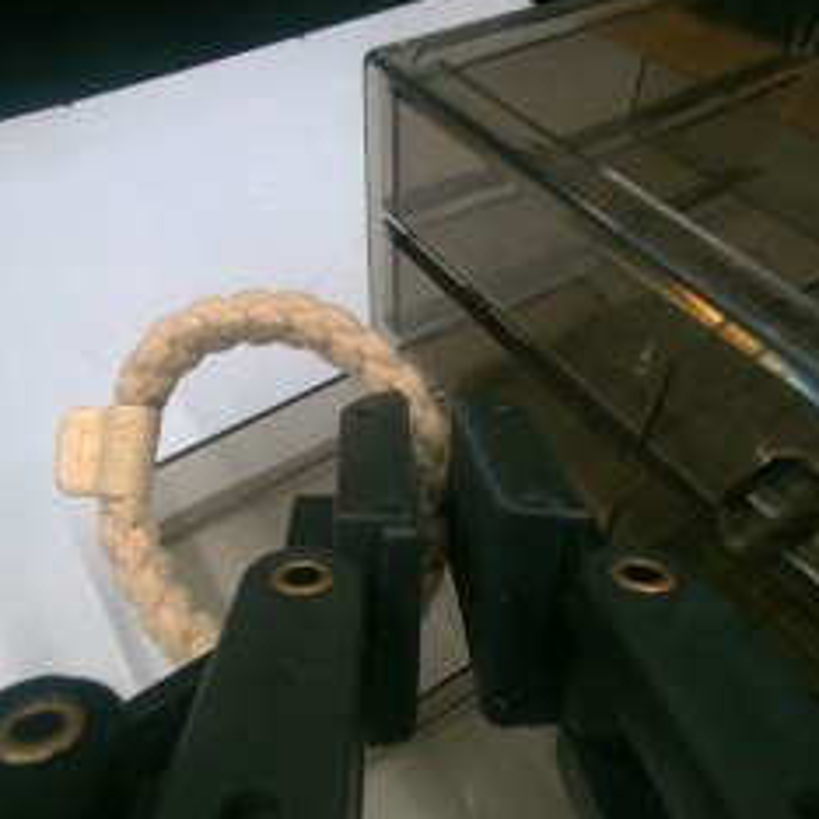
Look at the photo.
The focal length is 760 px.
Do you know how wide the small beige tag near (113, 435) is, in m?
0.012 m.
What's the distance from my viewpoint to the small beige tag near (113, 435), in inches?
3.8 in.
